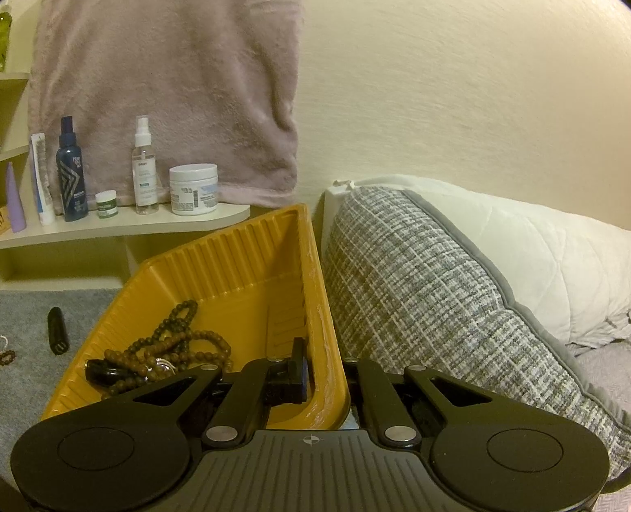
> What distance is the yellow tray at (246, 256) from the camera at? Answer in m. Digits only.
0.33
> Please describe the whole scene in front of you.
A yellow plastic bin holding beaded strands and a dark object sits in front of the gripper, with a grey woven pillow and a white pillow to its right. To the left, a pale shelf holds bottles, a tube and jars in front of a pinkish towel hanging on the wall. A small black object lies on a grey surface at the lower left.
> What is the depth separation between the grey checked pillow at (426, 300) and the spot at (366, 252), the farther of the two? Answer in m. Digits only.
0.06
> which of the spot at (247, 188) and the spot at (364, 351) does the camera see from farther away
spot at (247, 188)
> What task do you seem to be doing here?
You seem to be handling the yellow bin or the beaded items in it, though the exact task isn't clear from one photo.
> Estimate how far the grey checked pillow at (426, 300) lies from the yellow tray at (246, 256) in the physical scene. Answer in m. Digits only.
0.20
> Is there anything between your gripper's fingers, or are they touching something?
Possibly the yellow bin's edge
